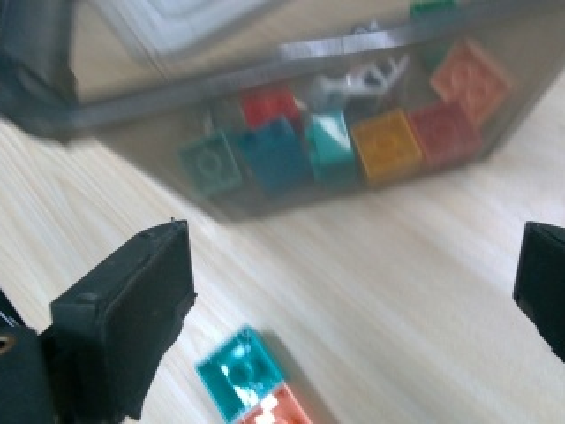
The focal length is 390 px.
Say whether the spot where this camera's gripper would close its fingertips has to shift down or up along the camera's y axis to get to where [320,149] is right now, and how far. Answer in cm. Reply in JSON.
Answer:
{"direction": "up", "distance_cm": 3.4}

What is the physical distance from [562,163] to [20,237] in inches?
13.59

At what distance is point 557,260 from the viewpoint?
75 millimetres

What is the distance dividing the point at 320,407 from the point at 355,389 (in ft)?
0.06

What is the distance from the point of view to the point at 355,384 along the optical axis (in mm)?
189

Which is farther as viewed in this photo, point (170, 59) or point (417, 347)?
point (170, 59)

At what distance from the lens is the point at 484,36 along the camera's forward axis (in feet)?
0.35

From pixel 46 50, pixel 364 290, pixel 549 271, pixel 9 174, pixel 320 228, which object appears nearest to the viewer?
pixel 549 271

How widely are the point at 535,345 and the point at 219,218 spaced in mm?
177

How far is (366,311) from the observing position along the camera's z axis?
0.20 metres

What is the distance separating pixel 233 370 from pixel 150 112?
0.423 feet

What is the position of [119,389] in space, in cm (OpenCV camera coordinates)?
(-2.7, 2.9, 6.6)

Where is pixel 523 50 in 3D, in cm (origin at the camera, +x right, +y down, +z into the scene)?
(8.8, -5.9, 13.2)

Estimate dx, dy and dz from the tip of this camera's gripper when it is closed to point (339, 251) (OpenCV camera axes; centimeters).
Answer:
(1.4, 1.6, 10.7)

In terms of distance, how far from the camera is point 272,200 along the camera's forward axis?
0.21 meters

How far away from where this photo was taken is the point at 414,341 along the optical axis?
19.0 centimetres

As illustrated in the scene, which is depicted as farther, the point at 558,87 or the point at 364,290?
the point at 558,87

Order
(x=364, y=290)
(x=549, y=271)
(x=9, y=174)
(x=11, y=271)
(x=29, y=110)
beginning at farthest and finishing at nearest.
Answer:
(x=9, y=174)
(x=11, y=271)
(x=364, y=290)
(x=29, y=110)
(x=549, y=271)

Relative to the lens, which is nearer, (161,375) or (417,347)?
(417,347)

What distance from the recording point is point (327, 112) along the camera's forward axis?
14.2 centimetres

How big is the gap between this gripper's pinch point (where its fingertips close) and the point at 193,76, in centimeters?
6.4

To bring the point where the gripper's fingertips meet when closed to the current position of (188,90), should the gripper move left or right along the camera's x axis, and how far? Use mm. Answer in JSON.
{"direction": "left", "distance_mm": 46}

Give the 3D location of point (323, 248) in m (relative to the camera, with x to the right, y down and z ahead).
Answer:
(0.024, 0.021, 0.221)

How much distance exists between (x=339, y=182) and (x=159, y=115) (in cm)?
11.4

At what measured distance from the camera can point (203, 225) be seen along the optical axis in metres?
0.24

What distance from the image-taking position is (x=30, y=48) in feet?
0.48

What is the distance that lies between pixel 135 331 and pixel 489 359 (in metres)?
0.18
